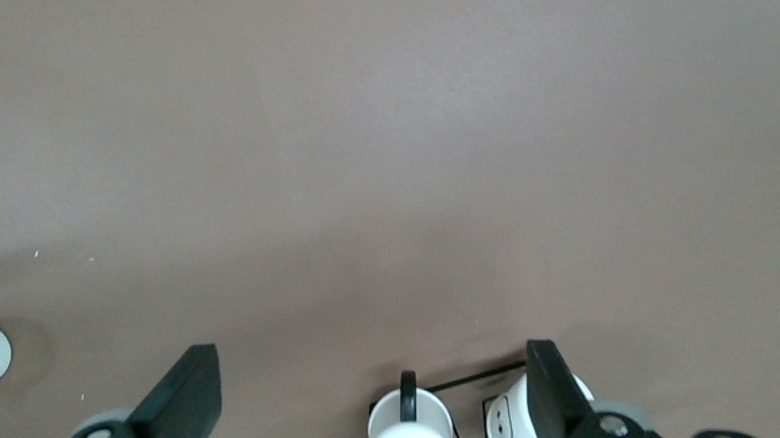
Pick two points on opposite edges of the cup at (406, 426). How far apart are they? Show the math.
True size ~ 8.9 cm
Opposite edges: (368, 426), (451, 426)
Size in pixels = 451 - 368 = 83 px
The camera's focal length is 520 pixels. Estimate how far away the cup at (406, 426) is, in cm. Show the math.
Distance = focal length * true size / size in pixels = 520 * 8.9 / 83 = 55.8 cm
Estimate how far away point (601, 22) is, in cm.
62.6
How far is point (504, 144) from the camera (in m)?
0.63
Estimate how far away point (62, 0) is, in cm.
60.9
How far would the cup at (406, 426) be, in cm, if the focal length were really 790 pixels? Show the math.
Distance = focal length * true size / size in pixels = 790 * 8.9 / 83 = 84.7 cm
